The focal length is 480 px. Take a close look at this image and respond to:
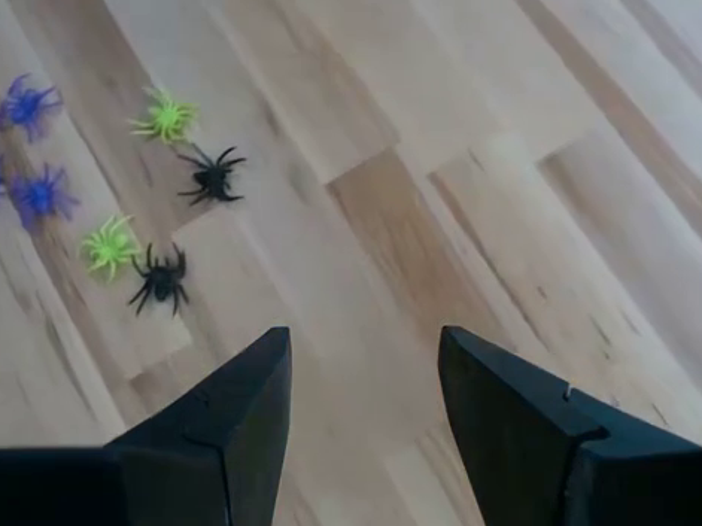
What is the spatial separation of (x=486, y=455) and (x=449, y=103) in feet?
0.63

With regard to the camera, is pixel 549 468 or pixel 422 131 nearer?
pixel 549 468

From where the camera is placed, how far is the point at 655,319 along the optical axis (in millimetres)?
223

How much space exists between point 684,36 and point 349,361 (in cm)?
23.2

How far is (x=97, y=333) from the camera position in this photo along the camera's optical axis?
0.708 feet

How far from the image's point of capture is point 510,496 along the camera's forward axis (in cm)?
7.6

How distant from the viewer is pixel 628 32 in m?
0.25

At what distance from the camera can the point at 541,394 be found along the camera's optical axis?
74 mm

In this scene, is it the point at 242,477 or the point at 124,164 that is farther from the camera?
the point at 124,164

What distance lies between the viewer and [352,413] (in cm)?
21.3

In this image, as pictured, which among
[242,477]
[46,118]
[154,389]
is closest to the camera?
[242,477]

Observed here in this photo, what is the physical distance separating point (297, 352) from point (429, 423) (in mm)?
66

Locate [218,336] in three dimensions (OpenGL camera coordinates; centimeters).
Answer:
(-6.1, -3.3, -21.7)

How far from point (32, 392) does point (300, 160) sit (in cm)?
16.3

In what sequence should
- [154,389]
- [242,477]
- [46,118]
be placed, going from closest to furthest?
[242,477], [154,389], [46,118]

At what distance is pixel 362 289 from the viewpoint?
0.22 m

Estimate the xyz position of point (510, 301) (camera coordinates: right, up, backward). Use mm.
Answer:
(72, -18, -223)

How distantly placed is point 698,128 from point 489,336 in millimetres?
145

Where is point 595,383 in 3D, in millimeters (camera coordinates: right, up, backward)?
(108, -54, -218)

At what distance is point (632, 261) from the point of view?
0.23m

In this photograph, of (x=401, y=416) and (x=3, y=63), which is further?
(x=3, y=63)

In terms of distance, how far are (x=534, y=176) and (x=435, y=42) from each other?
0.08m

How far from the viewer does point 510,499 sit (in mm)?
76
